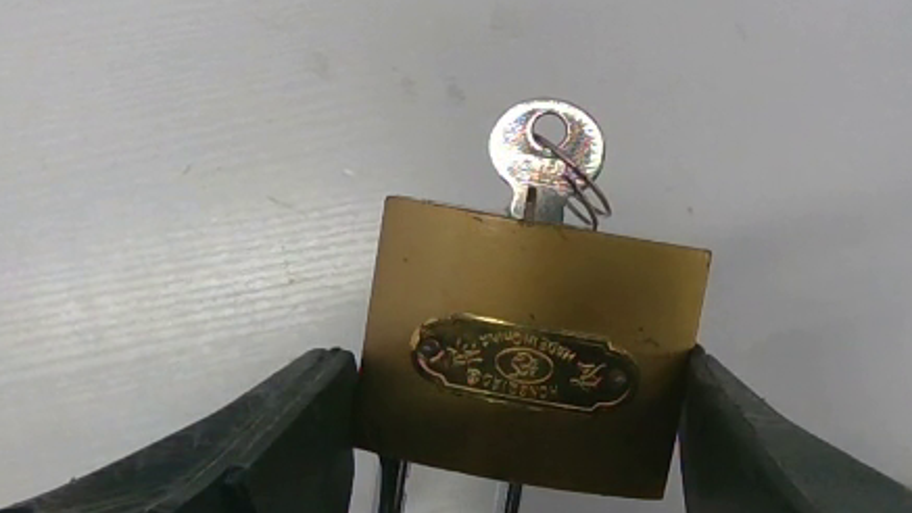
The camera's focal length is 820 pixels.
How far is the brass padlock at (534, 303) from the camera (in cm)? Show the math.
Real size ≈ 6.4 cm
Endpoints: (502, 478), (571, 107)
Size in the image = √((571 - 502)² + (478 - 107)²) = 377 px
Depth = focal length · real size / size in the image = 820 · 6.4 / 377 = 13.9 cm
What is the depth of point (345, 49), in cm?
27.8
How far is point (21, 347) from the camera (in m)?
0.256
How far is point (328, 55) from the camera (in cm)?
27.7
